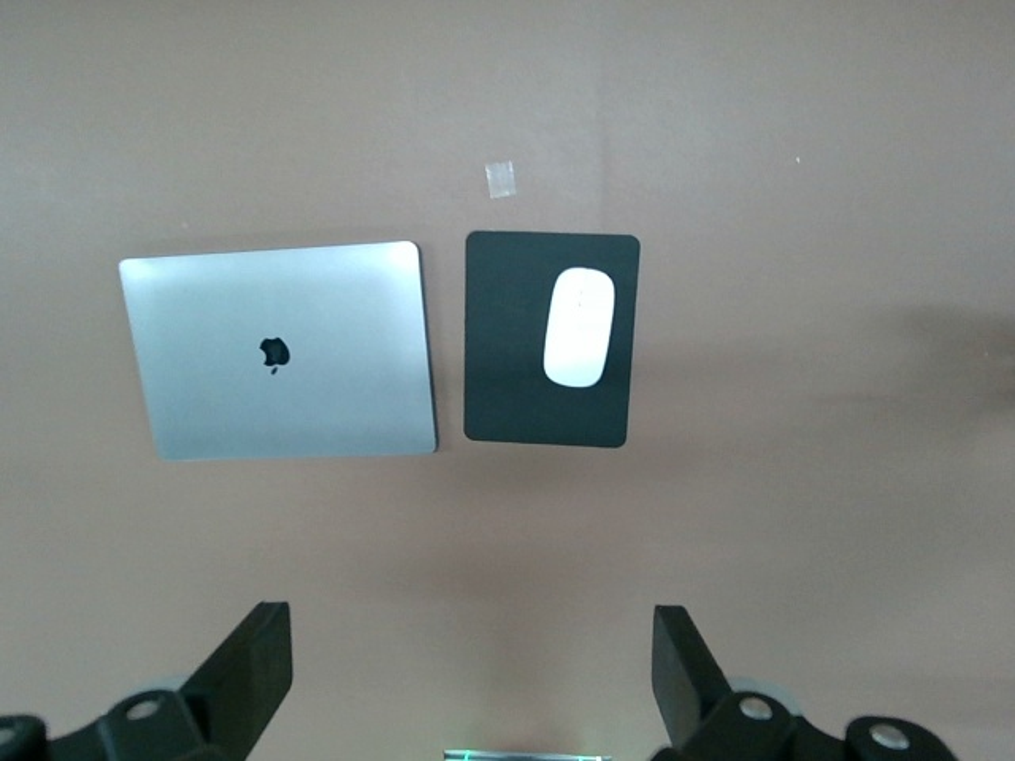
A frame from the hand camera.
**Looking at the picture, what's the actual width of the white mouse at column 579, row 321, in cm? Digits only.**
6.1

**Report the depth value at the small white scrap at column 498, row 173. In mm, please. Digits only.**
569

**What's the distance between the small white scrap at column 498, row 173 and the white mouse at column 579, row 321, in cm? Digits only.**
15.7

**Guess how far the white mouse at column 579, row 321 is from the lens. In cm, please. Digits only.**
59.5

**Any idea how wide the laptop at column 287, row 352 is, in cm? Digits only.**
21.2

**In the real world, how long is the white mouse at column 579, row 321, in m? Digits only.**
0.114

